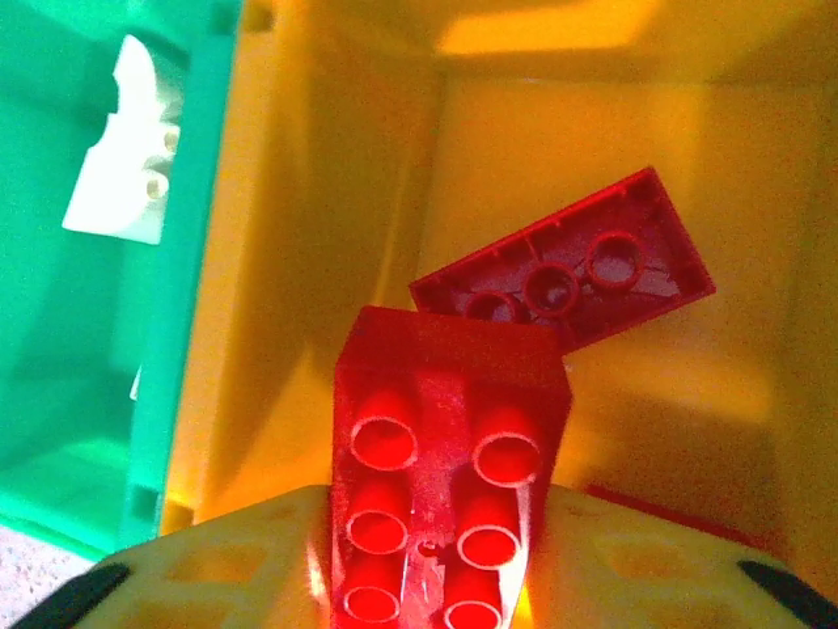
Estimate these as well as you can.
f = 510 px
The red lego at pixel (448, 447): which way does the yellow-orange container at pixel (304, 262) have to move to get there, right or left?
right
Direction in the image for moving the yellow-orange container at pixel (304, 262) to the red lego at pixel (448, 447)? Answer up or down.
down
